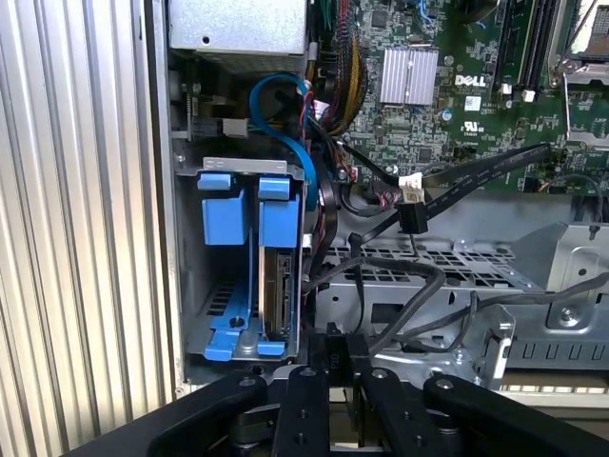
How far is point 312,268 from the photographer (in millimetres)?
274

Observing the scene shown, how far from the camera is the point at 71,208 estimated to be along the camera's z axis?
1.188 feet

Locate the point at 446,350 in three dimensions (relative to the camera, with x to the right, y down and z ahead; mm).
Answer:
(105, 88, 277)

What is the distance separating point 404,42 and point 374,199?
133mm

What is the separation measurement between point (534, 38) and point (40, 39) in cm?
41.4

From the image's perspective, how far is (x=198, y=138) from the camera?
21.5 centimetres

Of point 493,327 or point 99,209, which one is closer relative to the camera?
point 493,327

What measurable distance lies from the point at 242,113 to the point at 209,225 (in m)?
0.090

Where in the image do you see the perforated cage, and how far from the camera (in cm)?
(457, 262), 33.4 cm

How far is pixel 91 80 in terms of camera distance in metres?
0.330

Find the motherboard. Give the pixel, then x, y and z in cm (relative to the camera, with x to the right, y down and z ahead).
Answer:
[418, 114], at (9.7, -10.1, 32.0)

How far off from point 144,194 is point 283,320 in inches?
8.33

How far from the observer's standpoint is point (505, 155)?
0.325m

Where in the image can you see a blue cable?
(255,103)

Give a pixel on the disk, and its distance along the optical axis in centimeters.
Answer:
[282,290], 22.4 centimeters

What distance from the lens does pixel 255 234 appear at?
0.777 feet

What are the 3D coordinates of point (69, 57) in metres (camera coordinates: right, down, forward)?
(-0.205, -0.153, 0.324)

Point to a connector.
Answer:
(410, 217)

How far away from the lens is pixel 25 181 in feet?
1.162

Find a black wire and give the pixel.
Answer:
(477, 179)

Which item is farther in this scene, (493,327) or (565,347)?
(565,347)

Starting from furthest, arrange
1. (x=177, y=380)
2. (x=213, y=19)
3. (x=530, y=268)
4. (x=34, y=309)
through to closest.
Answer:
(x=34, y=309), (x=530, y=268), (x=177, y=380), (x=213, y=19)

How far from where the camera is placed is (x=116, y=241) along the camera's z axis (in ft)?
1.215
